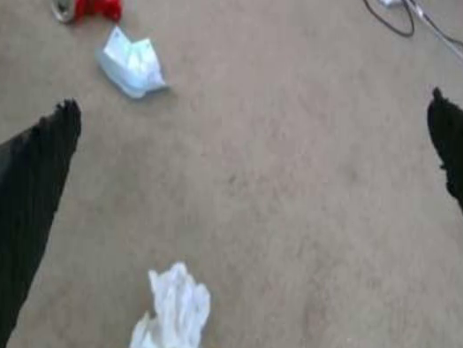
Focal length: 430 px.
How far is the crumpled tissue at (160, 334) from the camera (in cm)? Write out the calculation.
True size ≈ 8.6 cm
Opposite edges: (130, 341), (204, 326)
Size in pixels = √((204 − 130)² + (341 − 326)²) = 76 px
Distance from the camera = focal length × true size / size in pixels = 430 × 8.6 / 76 = 48.7 cm
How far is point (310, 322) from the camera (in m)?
0.58
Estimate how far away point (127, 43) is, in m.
0.72
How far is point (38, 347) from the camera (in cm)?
42.4
